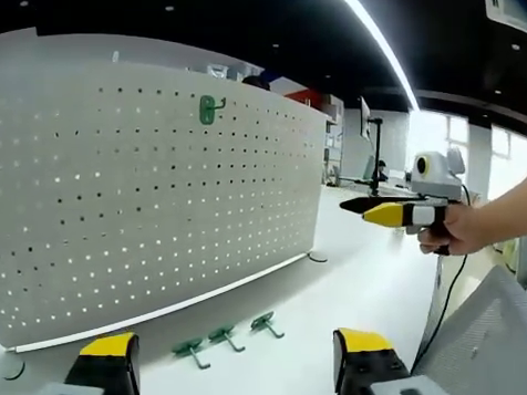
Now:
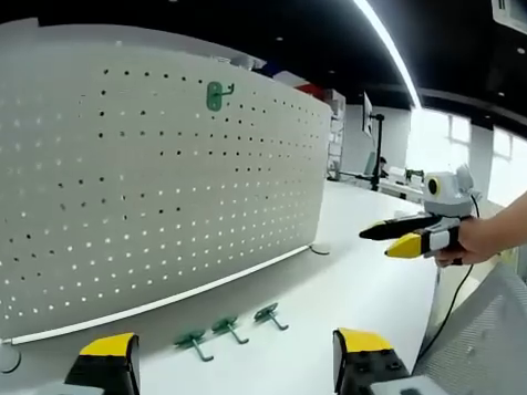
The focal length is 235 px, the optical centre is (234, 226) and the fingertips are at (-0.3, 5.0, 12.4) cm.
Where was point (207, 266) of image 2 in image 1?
[204, 276]
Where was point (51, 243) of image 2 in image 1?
[52, 256]
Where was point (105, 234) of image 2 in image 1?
[104, 246]
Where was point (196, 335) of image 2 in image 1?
[193, 344]
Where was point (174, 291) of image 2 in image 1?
[172, 301]
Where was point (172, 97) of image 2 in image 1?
[165, 113]
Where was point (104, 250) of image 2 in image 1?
[103, 262]
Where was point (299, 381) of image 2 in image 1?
[295, 387]
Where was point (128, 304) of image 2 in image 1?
[128, 314]
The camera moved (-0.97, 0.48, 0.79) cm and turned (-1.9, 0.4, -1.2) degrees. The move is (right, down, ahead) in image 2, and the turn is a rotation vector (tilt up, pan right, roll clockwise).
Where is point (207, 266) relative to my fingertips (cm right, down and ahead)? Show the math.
Match in image 1: (204, 276)
Lens distortion: small
With the camera's turn undone = (204, 276) rotated by (1.9, -0.4, 1.2) degrees = (202, 267)
Shift in x = 202 - 207 = -5 px, too small to triangulate
Depth by eye ≈ 38.9 cm
Right of the camera = (x - centre x) × depth / focal length = (207 - 234) × 38.9 / 235 = -4.5 cm
Down from the camera = (y - centre y) × depth / focal length = (266 - 226) × 38.9 / 235 = 6.6 cm
From the fingertips = (right, down, depth) - fingertips = (-4.5, 6.6, 38.9) - (-0.3, 5.0, 12.4) = (-4.2, 1.6, 26.5) cm
Between the fingers? no
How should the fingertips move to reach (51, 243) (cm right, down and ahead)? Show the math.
Match in image 1: (52, 256)
Lens distortion: too large to triangulate
Depth by eye ≈ 21.5 cm
Right of the camera ≈ -21.6 cm
Down from the camera ≈ 2.0 cm
From the fingertips = (right, down, depth) - fingertips = (-21.6, 2.0, 21.5) - (-0.3, 5.0, 12.4) = (-21.3, -3.0, 9.1) cm
Between the fingers? no
